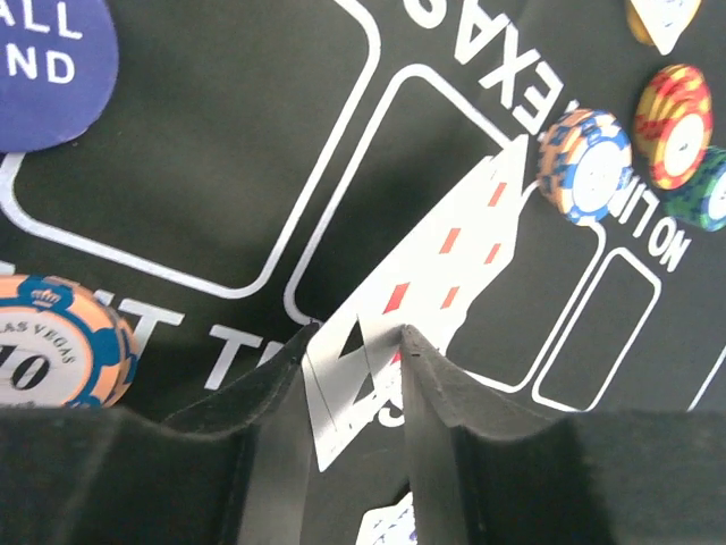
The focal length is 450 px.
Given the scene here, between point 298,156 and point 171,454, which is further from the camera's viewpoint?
point 298,156

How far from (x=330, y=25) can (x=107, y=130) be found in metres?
0.066

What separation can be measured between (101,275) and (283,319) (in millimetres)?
55

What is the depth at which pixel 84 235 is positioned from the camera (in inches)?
4.46

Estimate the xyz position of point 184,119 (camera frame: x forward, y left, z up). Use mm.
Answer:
(116, 47, 41)

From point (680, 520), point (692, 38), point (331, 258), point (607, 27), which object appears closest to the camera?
point (680, 520)

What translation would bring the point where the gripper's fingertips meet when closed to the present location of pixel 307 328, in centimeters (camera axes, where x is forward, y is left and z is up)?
(-0.4, 1.7, 0.3)

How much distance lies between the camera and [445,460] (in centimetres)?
7.8

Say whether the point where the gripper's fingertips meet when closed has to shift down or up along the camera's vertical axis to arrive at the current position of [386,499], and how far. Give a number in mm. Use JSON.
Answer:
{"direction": "down", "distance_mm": 85}

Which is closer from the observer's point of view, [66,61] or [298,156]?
[66,61]

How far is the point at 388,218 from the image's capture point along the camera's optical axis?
156mm

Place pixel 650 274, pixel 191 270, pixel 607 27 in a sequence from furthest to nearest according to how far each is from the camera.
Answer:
pixel 650 274 > pixel 607 27 > pixel 191 270

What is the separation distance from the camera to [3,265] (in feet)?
0.351

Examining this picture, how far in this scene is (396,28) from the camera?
13.5 cm

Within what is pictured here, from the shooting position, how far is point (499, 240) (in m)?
0.160

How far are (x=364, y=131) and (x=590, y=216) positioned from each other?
0.106 m

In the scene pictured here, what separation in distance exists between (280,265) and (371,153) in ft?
0.153

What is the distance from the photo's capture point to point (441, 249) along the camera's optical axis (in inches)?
5.58

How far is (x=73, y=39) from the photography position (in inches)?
3.81

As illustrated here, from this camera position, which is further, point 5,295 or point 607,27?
point 607,27

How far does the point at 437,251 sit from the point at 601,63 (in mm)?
117

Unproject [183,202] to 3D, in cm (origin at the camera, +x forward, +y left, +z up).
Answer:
(12.2, 5.0, 2.1)

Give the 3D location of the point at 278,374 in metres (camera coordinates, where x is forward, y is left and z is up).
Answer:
(0.101, 0.019, -0.022)

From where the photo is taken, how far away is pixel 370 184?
14.9 cm

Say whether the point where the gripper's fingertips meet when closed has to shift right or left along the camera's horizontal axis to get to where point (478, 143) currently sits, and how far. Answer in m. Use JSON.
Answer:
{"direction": "right", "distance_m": 0.044}

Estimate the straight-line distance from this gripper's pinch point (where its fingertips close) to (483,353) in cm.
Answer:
8.4

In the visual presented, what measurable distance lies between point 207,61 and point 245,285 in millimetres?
64
